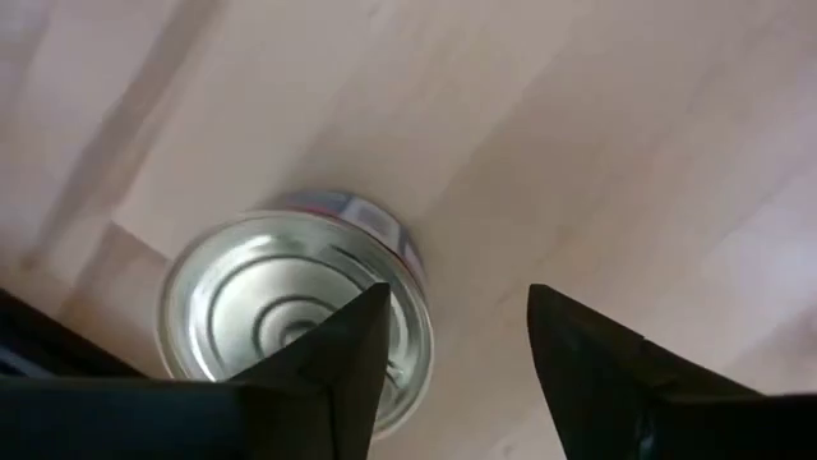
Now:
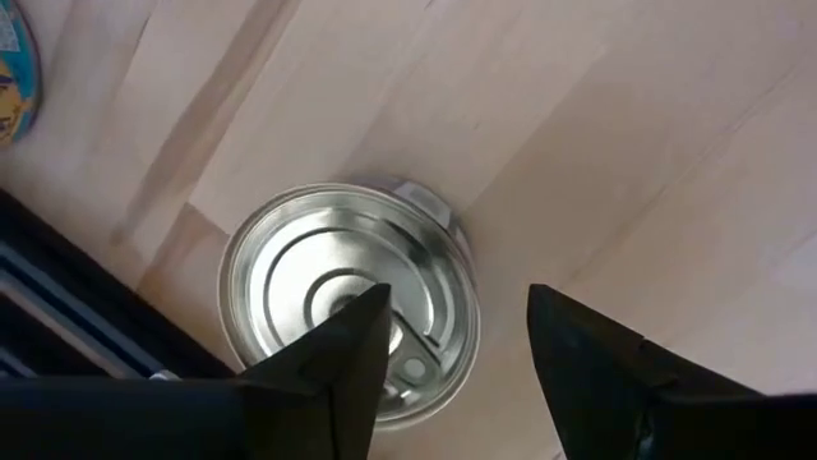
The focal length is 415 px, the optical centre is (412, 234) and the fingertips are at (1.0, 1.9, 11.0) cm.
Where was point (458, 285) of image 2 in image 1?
[411, 310]
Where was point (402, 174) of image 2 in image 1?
[348, 189]
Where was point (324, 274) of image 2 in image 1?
[272, 300]
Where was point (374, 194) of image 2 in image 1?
[322, 221]
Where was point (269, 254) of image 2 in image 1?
[212, 282]
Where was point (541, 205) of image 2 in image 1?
[489, 214]
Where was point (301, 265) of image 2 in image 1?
[247, 292]
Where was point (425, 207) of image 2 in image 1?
[374, 230]
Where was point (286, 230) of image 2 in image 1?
[230, 257]
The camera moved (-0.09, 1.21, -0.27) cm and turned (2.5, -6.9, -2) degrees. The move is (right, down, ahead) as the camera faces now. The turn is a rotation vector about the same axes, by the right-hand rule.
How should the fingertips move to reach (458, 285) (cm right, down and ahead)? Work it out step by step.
In image 1: (411, 310)
Lens distortion: small
With the camera's turn undone = (411, 310) rotated by (-2.5, 6.9, 2) degrees = (458, 330)
Disparity in y = 330 - 285 = 45 px
Pixels from centre = 330 - 234 = 96 px
Depth = (focal length * move down - pixels from centre * move ahead) / disparity = (415 * 1.21 - 96 * (-0.27)) / 45 = (502.15 - (-25.92)) / 45 = 528.07 / 45 = 11.7 cm
Right of the camera = (x - centre x) * depth / focal length = (458 - 412) * 11.7 / 415 = 1.3 cm
Down from the camera = (y - centre y) * depth / focal length = (285 - 234) * 11.7 / 415 = 1.4 cm
Offset = (right, down, depth) - fingertips = (1.3, 1.4, 11.7) - (1.0, 1.9, 11.0) = (0.3, -0.5, 0.7) cm
Would closing now pinch that exact spot? maybe
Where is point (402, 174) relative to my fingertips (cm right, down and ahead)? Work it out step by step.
In image 1: (348, 189)
Lens distortion: small
With the camera's turn undone = (348, 189) rotated by (-2.5, 6.9, 2) degrees = (400, 206)
Disparity in y = 206 - 174 = 32 px
Pixels from centre = 206 - 234 = -28 px
Depth = (focal length * move down - pixels from centre * move ahead) / disparity = (415 * 1.21 - (-28) * (-0.27)) / 32 = (502.15 - 7.56) / 32 = 494.59 / 32 = 15.5 cm
Right of the camera = (x - centre x) * depth / focal length = (402 - 412) * 15.5 / 415 = -0.4 cm
Down from the camera = (y - centre y) * depth / focal length = (174 - 234) * 15.5 / 415 = -2.2 cm
Offset = (right, down, depth) - fingertips = (-0.4, -2.2, 15.5) - (1.0, 1.9, 11.0) = (-1.4, -4.1, 4.5) cm
Would closing now pinch that exact spot? no
